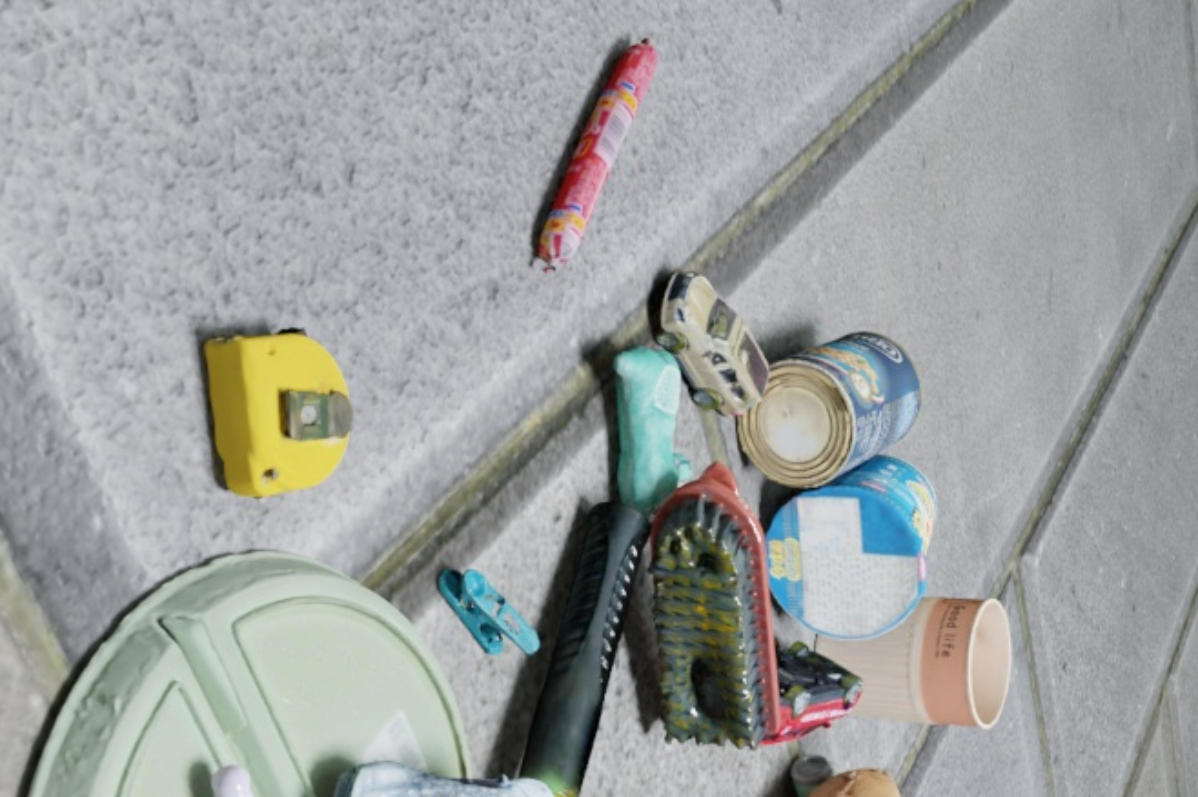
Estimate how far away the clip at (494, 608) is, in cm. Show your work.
Edges: (443, 569), (526, 655)
Physical size ~ 5.2 cm
Size in pixels = sqrt((526 - 443)**2 + (655 - 569)**2) = 120 px
Focal length ~ 1670 px
Depth = focal length * physical size / size in pixels = 1670 * 5.2 / 120 = 72.4 cm
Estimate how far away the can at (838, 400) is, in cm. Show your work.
Edges: (743, 453), (911, 359)
Physical size ~ 11.3 cm
Size in pixels = sqrt((911 - 743)**2 + (453 - 359)**2) = 193 px
Depth = focal length * physical size / size in pixels = 1670 * 11.3 / 193 = 97.8 cm
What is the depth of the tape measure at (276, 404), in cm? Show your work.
Edges: (279, 331), (278, 495)
Physical size ~ 5.9 cm
Size in pixels = sqrt((279 - 278)**2 + (495 - 331)**2) = 164 px
Depth = focal length * physical size / size in pixels = 1670 * 5.9 / 164 = 60.1 cm
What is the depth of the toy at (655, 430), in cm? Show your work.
Edges: (639, 346), (654, 511)
Physical size ~ 8.4 cm
Size in pixels = sqrt((654 - 639)**2 + (511 - 346)**2) = 166 px
Depth = focal length * physical size / size in pixels = 1670 * 8.4 / 166 = 84.5 cm
